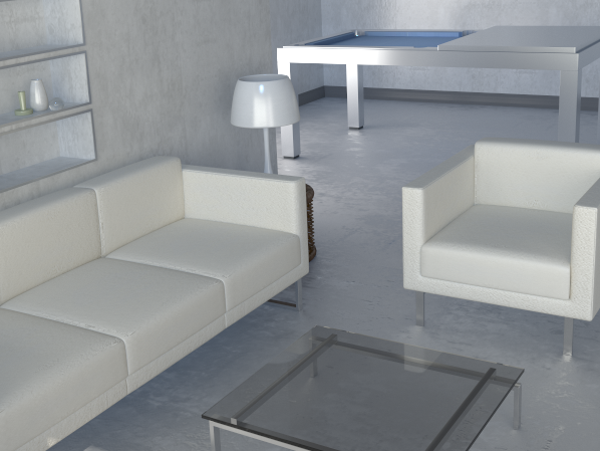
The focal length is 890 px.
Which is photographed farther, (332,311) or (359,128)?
(359,128)

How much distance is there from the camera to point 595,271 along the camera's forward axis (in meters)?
3.32

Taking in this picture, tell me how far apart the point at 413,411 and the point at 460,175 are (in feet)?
4.76

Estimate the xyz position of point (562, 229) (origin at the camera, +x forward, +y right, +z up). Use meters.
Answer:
(3.67, 1.06, -0.01)

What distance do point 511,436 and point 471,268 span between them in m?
0.77

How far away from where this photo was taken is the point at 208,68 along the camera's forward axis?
14.7 feet

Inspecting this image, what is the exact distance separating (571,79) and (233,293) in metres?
2.97

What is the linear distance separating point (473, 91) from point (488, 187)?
14.4 ft

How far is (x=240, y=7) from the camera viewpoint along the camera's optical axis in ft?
15.3

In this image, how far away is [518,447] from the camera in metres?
2.88

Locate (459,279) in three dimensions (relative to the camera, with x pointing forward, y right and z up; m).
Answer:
(3.56, 0.62, -0.21)

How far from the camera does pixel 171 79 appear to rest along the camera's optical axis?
13.9ft

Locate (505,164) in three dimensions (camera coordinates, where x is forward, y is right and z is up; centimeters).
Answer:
(396, 90, 27)

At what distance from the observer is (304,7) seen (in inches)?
333

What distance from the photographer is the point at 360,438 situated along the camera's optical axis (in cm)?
260

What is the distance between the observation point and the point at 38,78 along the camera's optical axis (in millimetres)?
3658

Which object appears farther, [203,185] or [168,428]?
[203,185]

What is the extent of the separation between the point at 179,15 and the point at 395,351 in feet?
6.69

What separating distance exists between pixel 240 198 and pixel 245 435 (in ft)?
4.61

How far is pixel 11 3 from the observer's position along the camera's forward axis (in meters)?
3.60

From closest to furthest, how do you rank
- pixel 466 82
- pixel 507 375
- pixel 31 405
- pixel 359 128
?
pixel 31 405, pixel 507 375, pixel 359 128, pixel 466 82

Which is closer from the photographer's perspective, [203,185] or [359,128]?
[203,185]

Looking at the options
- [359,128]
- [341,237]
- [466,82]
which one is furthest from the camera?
[466,82]
